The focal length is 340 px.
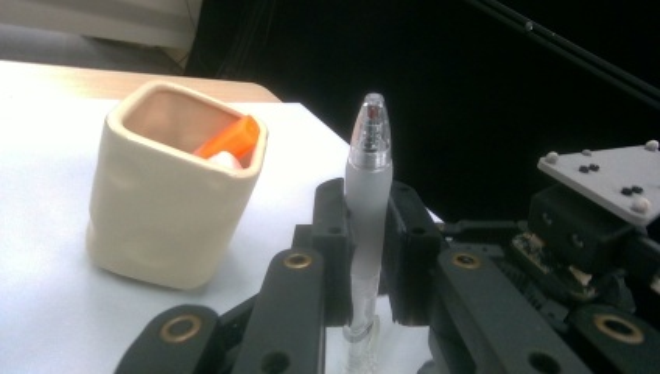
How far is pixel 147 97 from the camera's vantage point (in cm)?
20.2

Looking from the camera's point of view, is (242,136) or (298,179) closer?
(242,136)

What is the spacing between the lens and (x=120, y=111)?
0.173m

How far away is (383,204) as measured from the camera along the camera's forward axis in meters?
0.094

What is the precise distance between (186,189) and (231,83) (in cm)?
46.7

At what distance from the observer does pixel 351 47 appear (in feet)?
3.892

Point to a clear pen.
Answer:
(366, 211)

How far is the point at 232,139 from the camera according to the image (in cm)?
21.0

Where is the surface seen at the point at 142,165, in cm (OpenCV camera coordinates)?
(-9.4, -1.1, 16.7)

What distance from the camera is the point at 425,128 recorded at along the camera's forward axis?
108.1 cm

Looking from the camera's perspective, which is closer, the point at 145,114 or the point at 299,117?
the point at 145,114

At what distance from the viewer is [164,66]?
1932 mm

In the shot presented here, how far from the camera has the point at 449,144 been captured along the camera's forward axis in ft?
3.432

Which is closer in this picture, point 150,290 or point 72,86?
point 150,290

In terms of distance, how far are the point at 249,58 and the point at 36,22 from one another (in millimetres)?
746

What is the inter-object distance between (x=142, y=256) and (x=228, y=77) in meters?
1.489

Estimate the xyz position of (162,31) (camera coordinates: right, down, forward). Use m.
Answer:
(-0.785, -0.727, 1.571)

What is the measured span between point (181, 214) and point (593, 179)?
8.83 inches
